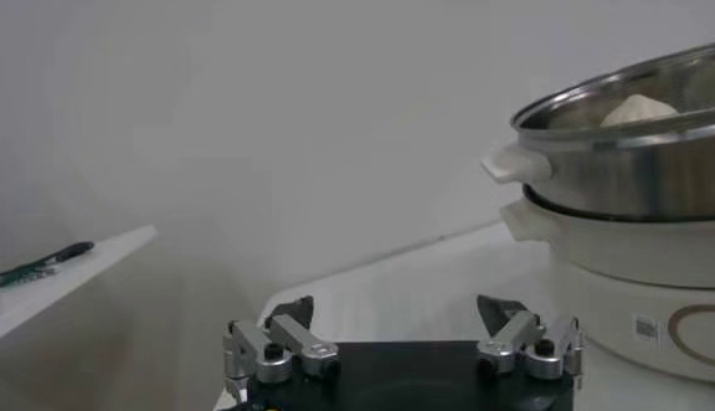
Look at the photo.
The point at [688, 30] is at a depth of 63.0 centimeters.
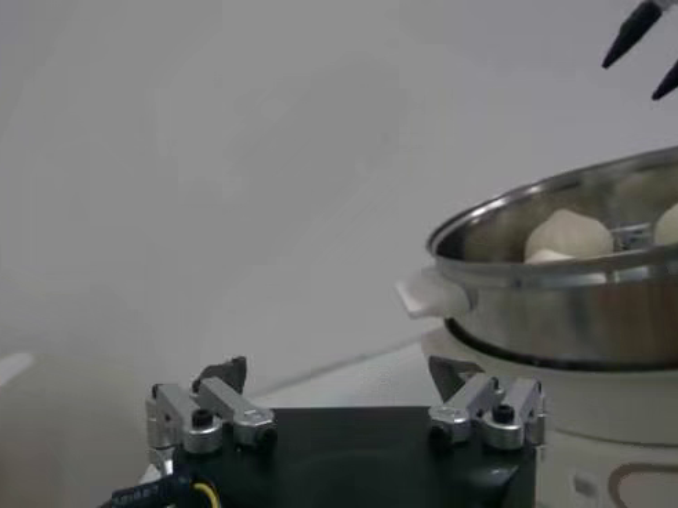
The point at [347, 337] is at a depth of 73.7 centimeters.
